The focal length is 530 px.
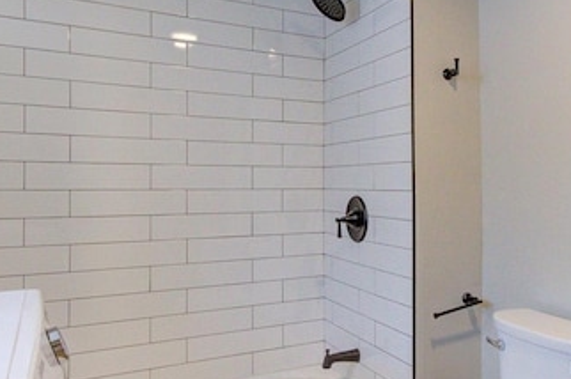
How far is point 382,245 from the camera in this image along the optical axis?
2.07 metres

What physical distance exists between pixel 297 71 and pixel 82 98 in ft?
2.94

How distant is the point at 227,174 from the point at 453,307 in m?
1.13

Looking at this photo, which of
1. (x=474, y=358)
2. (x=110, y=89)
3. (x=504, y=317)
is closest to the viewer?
(x=504, y=317)

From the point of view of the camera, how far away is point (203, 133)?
241 cm

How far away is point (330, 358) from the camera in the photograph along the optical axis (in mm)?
2234

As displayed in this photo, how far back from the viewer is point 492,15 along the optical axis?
1944mm

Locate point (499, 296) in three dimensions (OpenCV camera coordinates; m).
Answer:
(0.80, 0.40, 1.87)

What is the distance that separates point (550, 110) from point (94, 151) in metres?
1.71

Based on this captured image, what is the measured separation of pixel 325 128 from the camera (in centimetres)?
258

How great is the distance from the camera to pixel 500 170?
1879 millimetres

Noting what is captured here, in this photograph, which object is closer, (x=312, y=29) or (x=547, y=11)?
(x=547, y=11)

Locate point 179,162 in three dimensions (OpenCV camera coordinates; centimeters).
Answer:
(-42, -11, 238)

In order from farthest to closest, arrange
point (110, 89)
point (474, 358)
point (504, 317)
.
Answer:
point (110, 89)
point (474, 358)
point (504, 317)

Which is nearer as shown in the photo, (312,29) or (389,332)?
(389,332)

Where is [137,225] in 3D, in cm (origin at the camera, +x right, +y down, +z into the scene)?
(-58, 15, 231)

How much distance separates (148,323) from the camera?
90.7 inches

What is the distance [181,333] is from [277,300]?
435 millimetres

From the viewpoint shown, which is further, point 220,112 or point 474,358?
point 220,112

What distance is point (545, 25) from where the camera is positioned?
169cm

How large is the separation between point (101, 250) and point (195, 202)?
404 millimetres

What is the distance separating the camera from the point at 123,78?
7.60ft

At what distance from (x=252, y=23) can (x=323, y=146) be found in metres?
0.62
